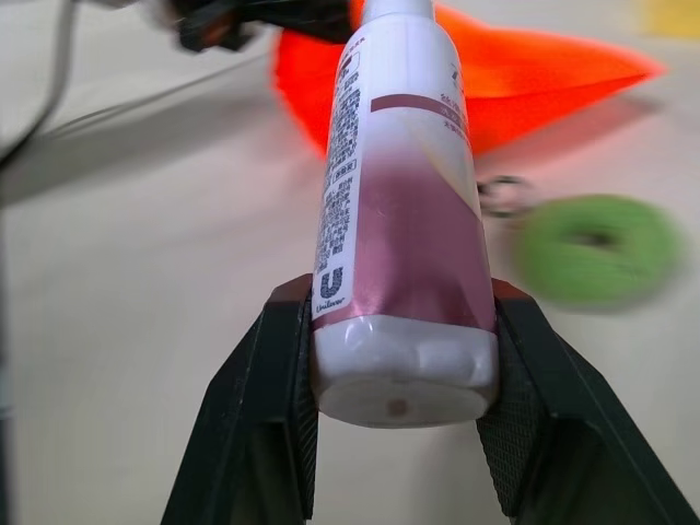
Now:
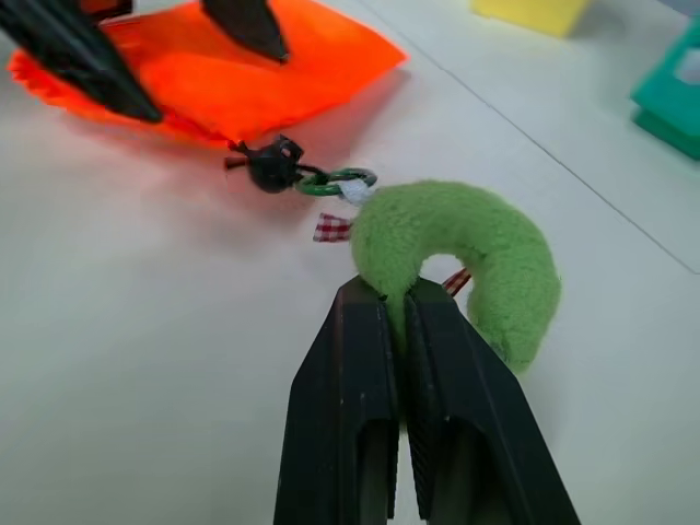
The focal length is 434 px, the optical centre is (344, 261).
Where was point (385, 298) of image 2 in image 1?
on the gripper
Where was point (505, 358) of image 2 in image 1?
on the gripper
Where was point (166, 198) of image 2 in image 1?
hidden
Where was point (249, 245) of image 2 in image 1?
hidden
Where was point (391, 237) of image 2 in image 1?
moved
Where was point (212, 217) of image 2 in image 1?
hidden
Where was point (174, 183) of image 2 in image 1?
hidden
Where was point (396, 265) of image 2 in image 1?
moved
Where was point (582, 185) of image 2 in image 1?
out of view
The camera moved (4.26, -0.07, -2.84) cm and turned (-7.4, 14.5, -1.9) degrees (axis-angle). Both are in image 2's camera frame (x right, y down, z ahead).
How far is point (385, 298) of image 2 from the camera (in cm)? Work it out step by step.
In image 1: it moves with the camera, so can't triangulate
Estimated depth ≈ 8.0 cm
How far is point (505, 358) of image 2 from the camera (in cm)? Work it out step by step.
In image 1: it moves with the camera, so can't triangulate
Estimated depth ≈ 9.1 cm
